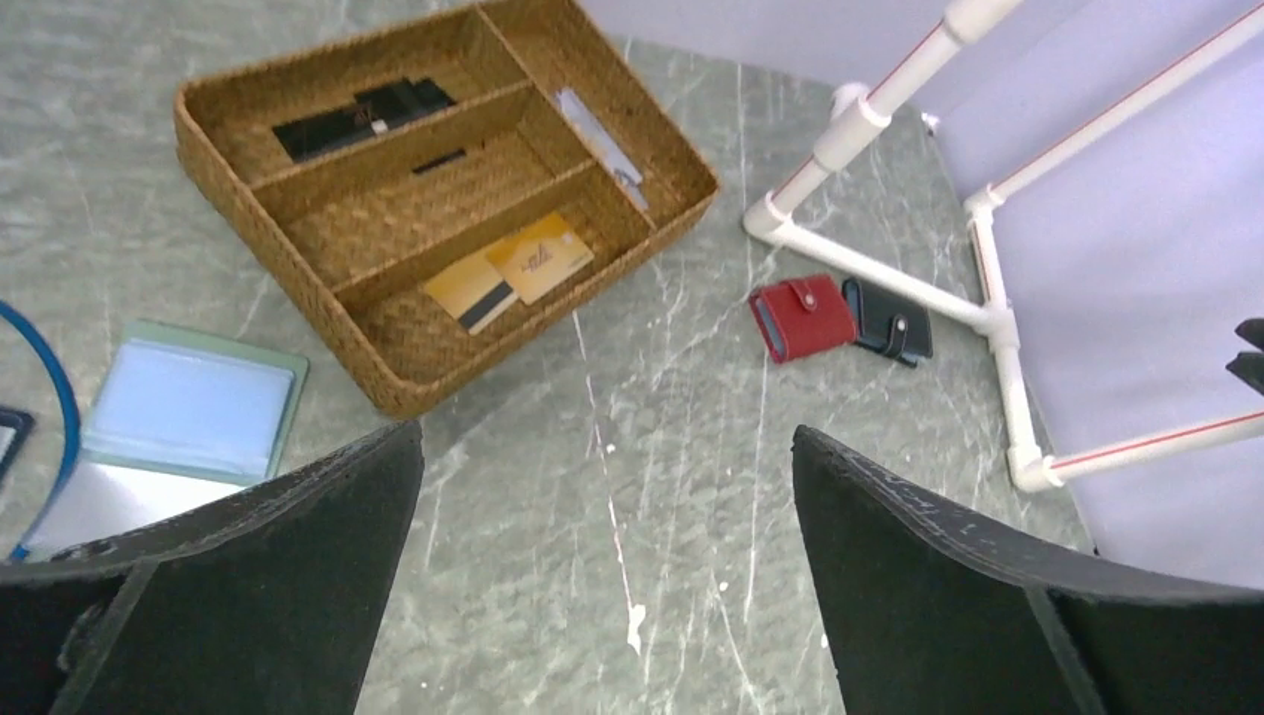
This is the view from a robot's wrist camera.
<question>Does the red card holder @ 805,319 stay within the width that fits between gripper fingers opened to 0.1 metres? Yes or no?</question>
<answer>yes</answer>
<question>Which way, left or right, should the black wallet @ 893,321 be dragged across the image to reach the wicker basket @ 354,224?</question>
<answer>left</answer>
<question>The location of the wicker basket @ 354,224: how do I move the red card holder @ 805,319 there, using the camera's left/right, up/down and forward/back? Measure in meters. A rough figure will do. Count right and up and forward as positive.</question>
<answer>-0.38, 0.06, -0.15</answer>
